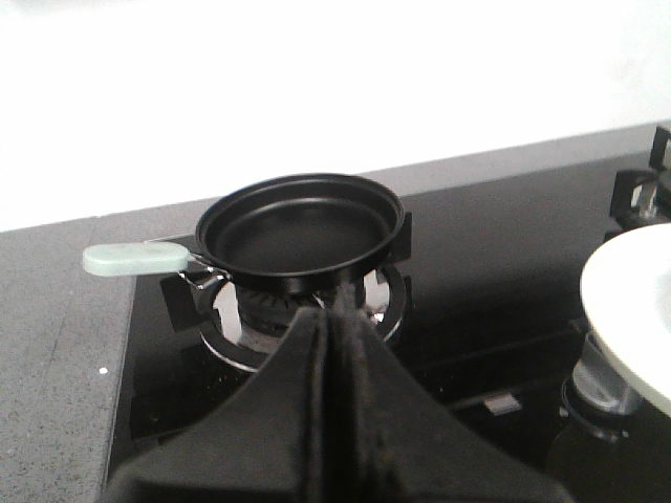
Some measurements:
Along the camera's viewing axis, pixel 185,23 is 0.574 m out.
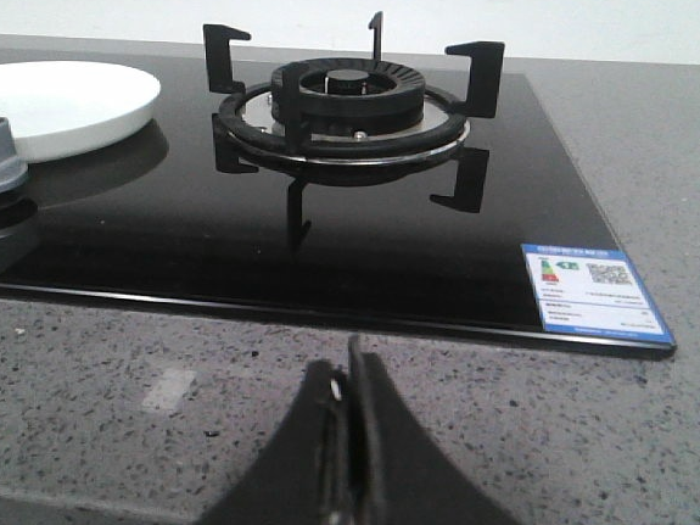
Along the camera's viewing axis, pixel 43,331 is 0.227 m out.
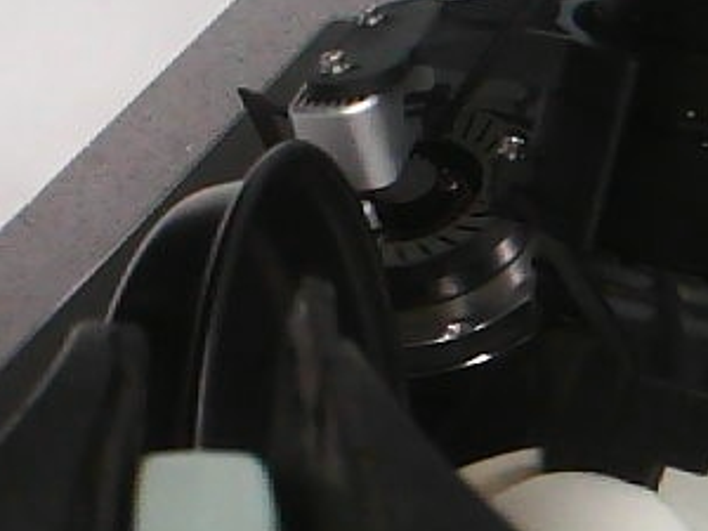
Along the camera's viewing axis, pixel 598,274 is 0.283 m out.
